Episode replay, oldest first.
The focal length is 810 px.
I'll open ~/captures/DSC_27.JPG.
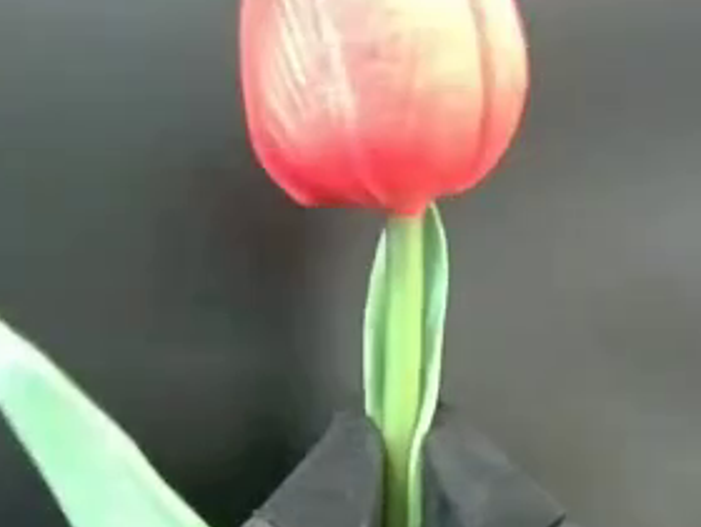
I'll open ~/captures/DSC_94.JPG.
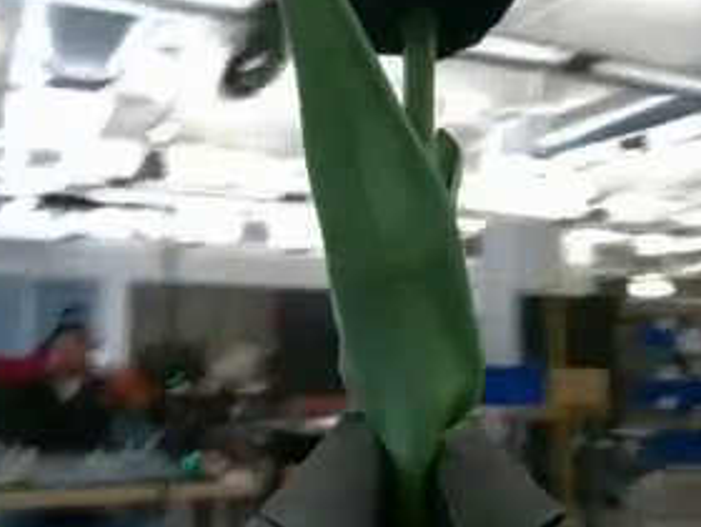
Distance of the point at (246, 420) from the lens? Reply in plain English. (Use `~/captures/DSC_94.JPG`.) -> 3297 mm or so.
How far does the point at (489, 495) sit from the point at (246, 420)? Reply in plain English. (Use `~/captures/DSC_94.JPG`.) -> Straight line: 3308 mm.
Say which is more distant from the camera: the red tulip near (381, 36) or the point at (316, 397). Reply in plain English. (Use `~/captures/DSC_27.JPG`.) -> The point at (316, 397) is further away.
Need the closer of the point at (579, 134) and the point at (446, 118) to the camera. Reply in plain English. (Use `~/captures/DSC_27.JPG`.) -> The point at (446, 118) is in front.
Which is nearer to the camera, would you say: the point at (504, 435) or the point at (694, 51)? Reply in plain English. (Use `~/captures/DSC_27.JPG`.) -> Going with the point at (504, 435).
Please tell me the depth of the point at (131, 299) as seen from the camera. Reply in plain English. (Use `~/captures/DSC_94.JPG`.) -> Around 4914 mm.
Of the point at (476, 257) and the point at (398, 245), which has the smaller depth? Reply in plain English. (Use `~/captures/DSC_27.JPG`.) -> The point at (398, 245).
